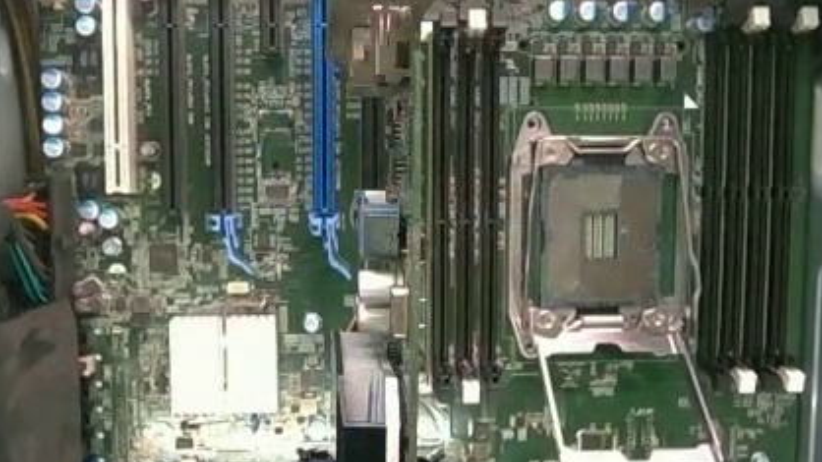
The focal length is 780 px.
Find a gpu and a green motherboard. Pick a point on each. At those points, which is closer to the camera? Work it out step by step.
Gpu: at (372, 451), depth ≈ 13.2 cm
Green motherboard: at (223, 354), depth ≈ 32.1 cm
Depths: 13.2 < 32.1
Answer: gpu
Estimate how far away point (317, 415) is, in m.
0.33
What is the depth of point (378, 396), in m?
0.14
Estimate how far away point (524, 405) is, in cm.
33.1
